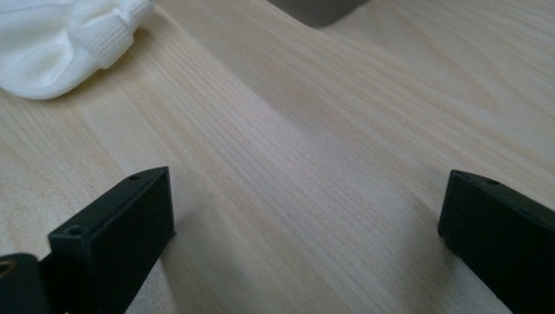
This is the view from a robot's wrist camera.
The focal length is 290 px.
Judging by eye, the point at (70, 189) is 10.4 centimetres from the camera.
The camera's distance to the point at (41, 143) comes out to 11.3 centimetres.
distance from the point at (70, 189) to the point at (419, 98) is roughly 14.4 centimetres
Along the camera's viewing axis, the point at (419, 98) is 12.3 centimetres out.
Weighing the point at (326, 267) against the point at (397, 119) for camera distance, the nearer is the point at (326, 267).
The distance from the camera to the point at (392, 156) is 11.0 centimetres.
